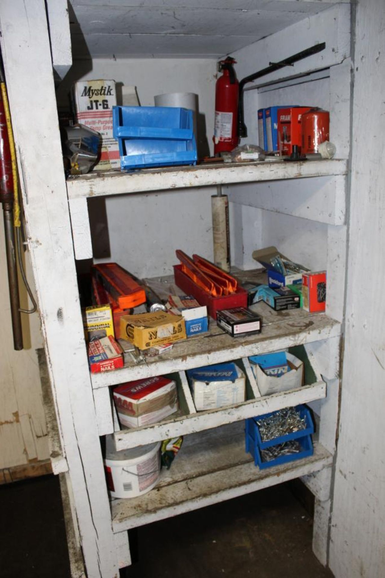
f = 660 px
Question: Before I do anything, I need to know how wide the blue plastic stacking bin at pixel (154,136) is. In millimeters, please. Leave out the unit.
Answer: 248

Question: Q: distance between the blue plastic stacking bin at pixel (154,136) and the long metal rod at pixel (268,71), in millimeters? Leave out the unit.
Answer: 574

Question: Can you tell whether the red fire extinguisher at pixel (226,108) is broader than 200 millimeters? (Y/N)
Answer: N

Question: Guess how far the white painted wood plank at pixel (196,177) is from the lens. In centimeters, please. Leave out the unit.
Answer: 190.2

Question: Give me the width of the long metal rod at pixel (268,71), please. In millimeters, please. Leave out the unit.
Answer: 19

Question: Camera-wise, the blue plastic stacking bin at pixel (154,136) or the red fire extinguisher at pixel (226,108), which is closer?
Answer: blue plastic stacking bin

